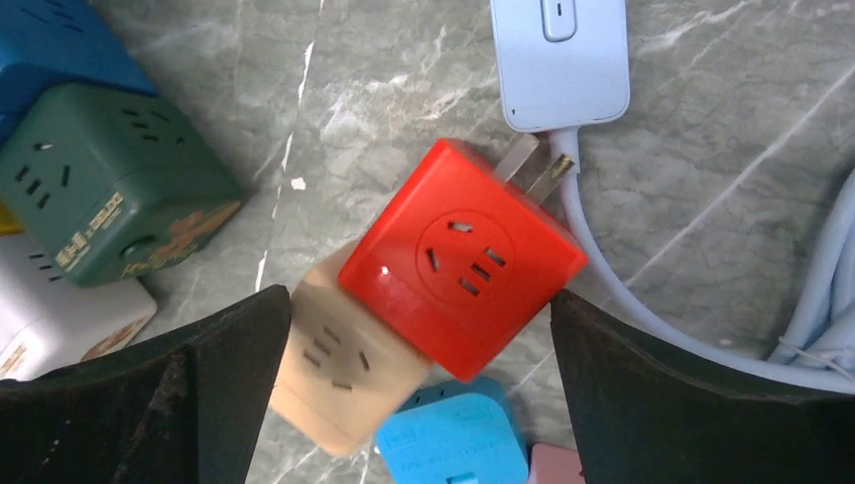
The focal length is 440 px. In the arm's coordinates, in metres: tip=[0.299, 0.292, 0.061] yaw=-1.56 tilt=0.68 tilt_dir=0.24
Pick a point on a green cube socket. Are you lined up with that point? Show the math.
Green cube socket: at (120, 191)
Where the gripper would land if lowered straight down: (418, 294)
Offset right in the image ≈ -0.103 m
Offset up in the image ≈ 0.035 m
Image right, in the arm's axes = (cos(yaw), sin(yaw)) = (cos(-1.56), sin(-1.56)) = (0.011, -1.000)
Image up, in the arm's axes = (-sin(yaw), cos(yaw)) = (1.000, 0.011)
Move = offset right × image right + offset up × image up = -0.103 × (0.011, -1.000) + 0.035 × (1.000, 0.011) = (0.034, 0.103) m
Target = tip + move = (0.299, 0.292) + (0.034, 0.103) = (0.333, 0.395) m
Distance to move = √(0.034² + 0.103²) = 0.108 m
Lined up (within 0.02 m)? 0.108 ≥ 0.02, so no
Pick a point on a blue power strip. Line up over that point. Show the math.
Blue power strip: at (450, 441)
Where the gripper would land if lowered straight down: (418, 294)
Offset right in the image ≈ 0.005 m
Offset up in the image ≈ -0.084 m
Image right, in the arm's axes = (cos(yaw), sin(yaw)) = (cos(-1.56), sin(-1.56)) = (0.011, -1.000)
Image up, in the arm's axes = (-sin(yaw), cos(yaw)) = (1.000, 0.011)
Move = offset right × image right + offset up × image up = 0.005 × (0.011, -1.000) + (-0.084) × (1.000, 0.011) = (-0.084, -0.006) m
Target = tip + move = (0.299, 0.292) + (-0.084, -0.006) = (0.215, 0.286) m
Distance to move = √((-0.084)² + (-0.006)²) = 0.084 m
Lined up already (within 0.02 m)? 0.084 ≥ 0.02, so no
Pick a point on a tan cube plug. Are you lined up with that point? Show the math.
Tan cube plug: at (351, 368)
Where the gripper would land if lowered straight down: (418, 294)
Offset right in the image ≈ -0.023 m
Offset up in the image ≈ -0.027 m
Image right, in the arm's axes = (cos(yaw), sin(yaw)) = (cos(-1.56), sin(-1.56)) = (0.011, -1.000)
Image up, in the arm's axes = (-sin(yaw), cos(yaw)) = (1.000, 0.011)
Move = offset right × image right + offset up × image up = -0.023 × (0.011, -1.000) + (-0.027) × (1.000, 0.011) = (-0.027, 0.023) m
Target = tip + move = (0.299, 0.292) + (-0.027, 0.023) = (0.272, 0.315) m
Distance to move = √((-0.027)² + 0.023²) = 0.035 m
Lined up (within 0.02 m)? 0.035 ≥ 0.02, so no
